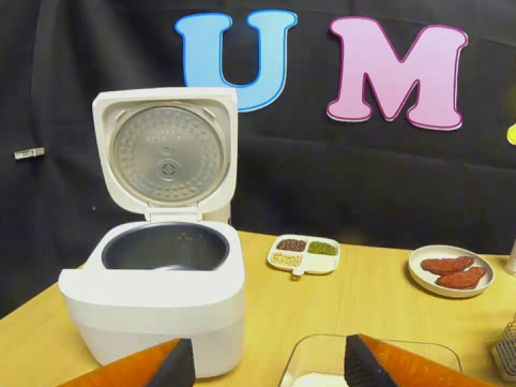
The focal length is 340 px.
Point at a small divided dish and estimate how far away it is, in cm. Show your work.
Position in the image: (298, 253)
Opposite edges: (268, 251), (338, 260)
Apparent span = √((338 − 268)² + (260 − 251)²) = 71 px
Physical span ≈ 16.5 cm
Distance = focal length × physical span ÷ apparent span = 340 × 16.5 ÷ 71 = 79.0 cm
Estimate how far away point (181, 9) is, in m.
0.80
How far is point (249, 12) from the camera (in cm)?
76.9
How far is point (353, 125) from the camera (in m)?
0.81
